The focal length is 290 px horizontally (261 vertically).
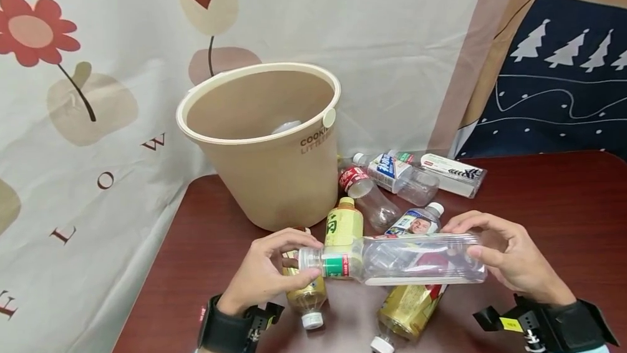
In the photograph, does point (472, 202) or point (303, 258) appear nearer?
point (303, 258)

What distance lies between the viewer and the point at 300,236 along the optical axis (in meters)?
0.341

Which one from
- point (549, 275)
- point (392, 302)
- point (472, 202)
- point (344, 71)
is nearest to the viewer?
point (549, 275)

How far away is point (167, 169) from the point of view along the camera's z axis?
0.654 metres

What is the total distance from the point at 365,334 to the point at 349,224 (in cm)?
19.7

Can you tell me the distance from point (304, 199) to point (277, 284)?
0.727 ft

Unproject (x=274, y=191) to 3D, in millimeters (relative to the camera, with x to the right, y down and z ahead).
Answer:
(-66, 28, 482)

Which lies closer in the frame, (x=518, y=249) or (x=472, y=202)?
(x=518, y=249)

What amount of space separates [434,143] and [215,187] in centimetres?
54.5

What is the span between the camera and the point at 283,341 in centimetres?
45.0

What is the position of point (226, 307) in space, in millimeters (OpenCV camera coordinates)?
(-101, 167, 325)

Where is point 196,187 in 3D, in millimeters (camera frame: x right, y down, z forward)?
(-301, 32, 745)

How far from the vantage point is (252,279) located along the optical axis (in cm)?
32.2

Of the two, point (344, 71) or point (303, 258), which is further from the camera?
point (344, 71)

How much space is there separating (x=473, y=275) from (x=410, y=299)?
0.112m

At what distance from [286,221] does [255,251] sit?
0.217m

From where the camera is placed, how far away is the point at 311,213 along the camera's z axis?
56.4 centimetres

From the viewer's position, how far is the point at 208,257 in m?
0.570

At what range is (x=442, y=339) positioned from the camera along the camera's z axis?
0.419m

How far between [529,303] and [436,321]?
16.5 centimetres

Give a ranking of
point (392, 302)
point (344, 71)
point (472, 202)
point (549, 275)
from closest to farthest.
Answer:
point (549, 275) < point (392, 302) < point (344, 71) < point (472, 202)

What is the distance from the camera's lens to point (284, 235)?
34.1 centimetres

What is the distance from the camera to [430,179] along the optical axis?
0.585 m
